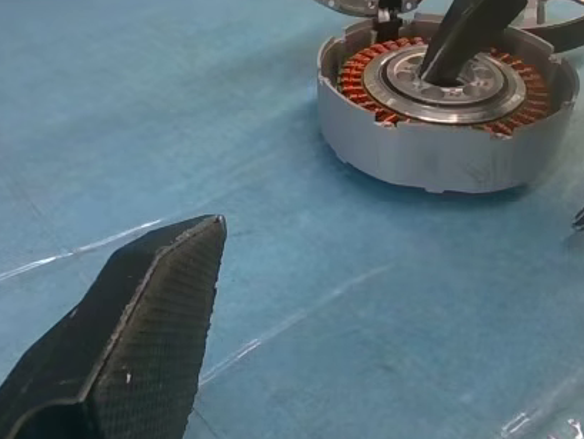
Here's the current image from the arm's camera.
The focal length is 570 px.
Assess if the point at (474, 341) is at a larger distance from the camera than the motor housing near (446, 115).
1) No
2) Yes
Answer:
1)
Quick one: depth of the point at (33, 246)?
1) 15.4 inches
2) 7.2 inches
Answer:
2)
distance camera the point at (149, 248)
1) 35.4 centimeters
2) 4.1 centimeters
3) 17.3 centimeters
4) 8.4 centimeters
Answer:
4)
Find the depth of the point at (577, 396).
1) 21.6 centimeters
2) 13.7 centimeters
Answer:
2)
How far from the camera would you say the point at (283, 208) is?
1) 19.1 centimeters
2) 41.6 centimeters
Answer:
1)
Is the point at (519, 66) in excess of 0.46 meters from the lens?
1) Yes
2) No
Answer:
2)
